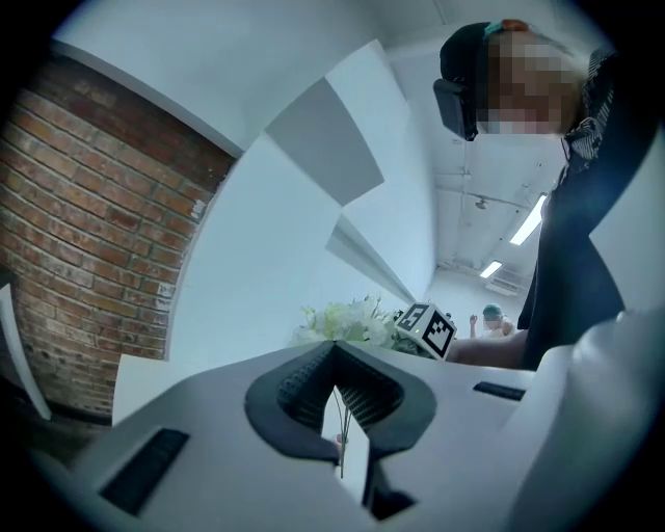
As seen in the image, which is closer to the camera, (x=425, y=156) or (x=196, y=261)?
(x=196, y=261)

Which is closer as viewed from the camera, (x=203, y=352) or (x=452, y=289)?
(x=203, y=352)

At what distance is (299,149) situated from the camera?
16.05 inches

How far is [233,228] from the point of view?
37.2cm

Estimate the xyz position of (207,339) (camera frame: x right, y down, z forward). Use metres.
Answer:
(-0.382, 0.231, 0.377)

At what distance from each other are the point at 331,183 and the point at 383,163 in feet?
0.699

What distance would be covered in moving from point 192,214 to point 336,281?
0.901m

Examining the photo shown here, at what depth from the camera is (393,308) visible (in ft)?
8.228

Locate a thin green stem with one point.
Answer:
(343,450)

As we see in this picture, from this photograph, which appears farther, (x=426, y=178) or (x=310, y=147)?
(x=426, y=178)

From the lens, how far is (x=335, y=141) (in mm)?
404

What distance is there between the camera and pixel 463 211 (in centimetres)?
216.7

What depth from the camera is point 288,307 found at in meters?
0.585

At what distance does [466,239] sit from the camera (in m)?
2.839

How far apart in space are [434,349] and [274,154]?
578 mm

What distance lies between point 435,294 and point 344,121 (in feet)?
16.291

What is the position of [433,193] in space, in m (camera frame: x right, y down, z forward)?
(1.546, -1.071, 2.057)

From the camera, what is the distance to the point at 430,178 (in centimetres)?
176.2
